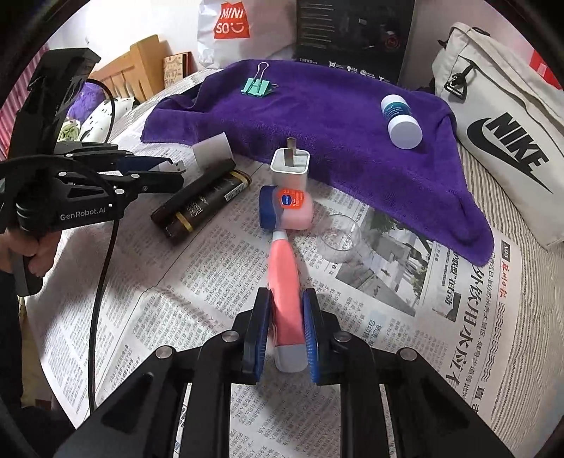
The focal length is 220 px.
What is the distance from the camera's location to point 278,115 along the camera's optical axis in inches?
8.63

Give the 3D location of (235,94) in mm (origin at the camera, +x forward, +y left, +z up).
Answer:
(260, 75, 213)

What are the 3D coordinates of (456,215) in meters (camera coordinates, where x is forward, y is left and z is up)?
(0.119, -0.121, 0.017)

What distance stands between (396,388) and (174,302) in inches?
4.98

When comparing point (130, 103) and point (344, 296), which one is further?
point (130, 103)

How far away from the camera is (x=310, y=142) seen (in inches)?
5.72

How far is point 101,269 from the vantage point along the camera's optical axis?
0.425ft

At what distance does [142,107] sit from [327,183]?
1.326ft

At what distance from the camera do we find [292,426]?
8.6 centimetres

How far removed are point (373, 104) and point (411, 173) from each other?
18.4cm

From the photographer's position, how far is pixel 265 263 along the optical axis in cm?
13.8

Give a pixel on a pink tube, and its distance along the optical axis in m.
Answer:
(286,292), 0.114 m

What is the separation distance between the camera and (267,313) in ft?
0.316

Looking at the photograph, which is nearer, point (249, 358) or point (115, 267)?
point (249, 358)

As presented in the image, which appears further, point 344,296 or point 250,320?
point 344,296

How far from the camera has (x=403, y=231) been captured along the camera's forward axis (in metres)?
0.148

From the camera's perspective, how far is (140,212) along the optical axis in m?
0.160

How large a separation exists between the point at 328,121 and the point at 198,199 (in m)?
0.163

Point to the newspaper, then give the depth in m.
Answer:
(458,317), 0.111 m
